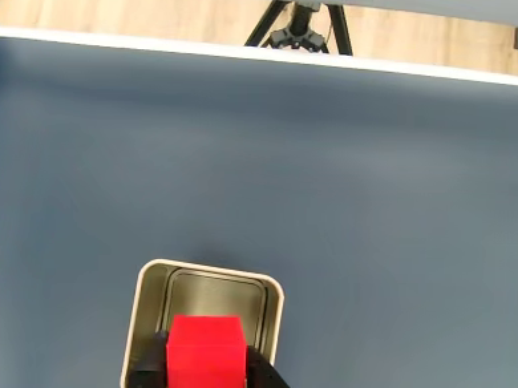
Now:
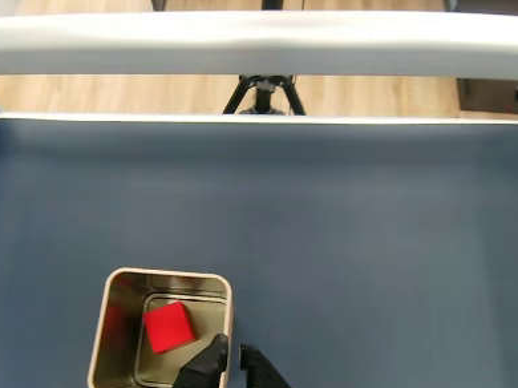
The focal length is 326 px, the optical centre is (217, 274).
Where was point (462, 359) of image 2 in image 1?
[505, 310]
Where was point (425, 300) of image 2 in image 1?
[480, 245]
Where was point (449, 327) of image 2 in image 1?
[499, 276]
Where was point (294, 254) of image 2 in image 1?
[340, 182]
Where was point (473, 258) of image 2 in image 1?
out of view
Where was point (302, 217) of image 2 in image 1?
[356, 135]
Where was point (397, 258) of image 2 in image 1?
[459, 194]
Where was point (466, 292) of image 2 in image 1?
out of view
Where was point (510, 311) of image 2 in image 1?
out of view
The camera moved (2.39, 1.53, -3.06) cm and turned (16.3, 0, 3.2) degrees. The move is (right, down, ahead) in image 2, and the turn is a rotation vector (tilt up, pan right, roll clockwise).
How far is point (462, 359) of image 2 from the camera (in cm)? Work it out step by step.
Match in image 1: (505, 310)
Lens distortion: small
Corrected for the turn = (505, 310) rotated by (-16.3, 0, -3.2) degrees = (529, 392)
Parallax in x = 529 - 462 = 67 px
Pixels from centre = 529 - 217 = 312 px
Depth = (focal length × move right - pixels from centre × move ahead) / parallax = (326 × 2.39 - 312 × (-3.06)) / 67 = (779.14 - (-954.72)) / 67 = 1733.86 / 67 = 25.9 cm
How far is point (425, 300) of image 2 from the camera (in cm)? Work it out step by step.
Match in image 1: (480, 245)
Lens distortion: small
Corrected for the turn = (480, 245) rotated by (-16.3, 0, -3.2) degrees = (483, 324)
Parallax in x = 483 - 425 = 58 px
Pixels from centre = 483 - 217 = 266 px
Depth = (focal length × move right - pixels from centre × move ahead) / parallax = (326 × 2.39 - 266 × (-3.06)) / 58 = (779.14 - (-813.96)) / 58 = 1593.1 / 58 = 27.5 cm
